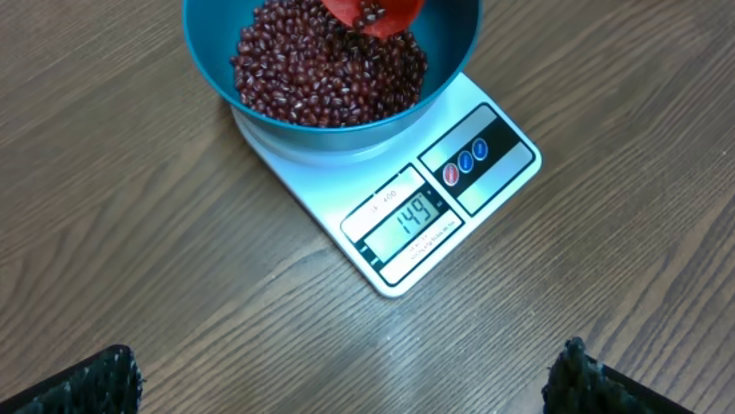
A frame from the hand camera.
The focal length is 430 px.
- the surface at (587, 103) or the surface at (498, 367) farther away: surface at (587, 103)
- 3D dist the surface at (578, 235) to the surface at (339, 203) (cm): 17
- sensor-to-surface at (578, 235) distance (cm): 31
